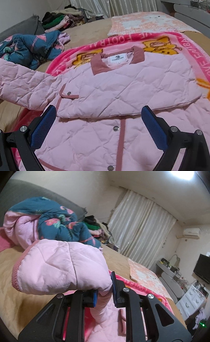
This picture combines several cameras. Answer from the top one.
which is deeper the peach towel near [147, 20] or the pink quilted jacket near [116, 88] peach towel
which is deeper the blue floral quilt near [27, 48] or the surface at [111, 10] surface at [111, 10]
which is deeper the surface at [86, 7] or the surface at [67, 112] surface at [86, 7]
which is deeper the surface at [95, 101] or the surface at [25, 10] surface at [25, 10]
which is deeper the surface at [130, 141] or the surface at [171, 76] surface at [171, 76]
Now find how far the blue floral quilt near [27, 48] is from the peach towel near [147, 20]. [centimetres] 115.0
Say how far the surface at [95, 101] is from the surface at [171, 76]. [centimetres] 22.6
What's the spatial distance between the surface at [130, 141] and the pink quilted jacket near [116, 88] (centimetres)? 14.2
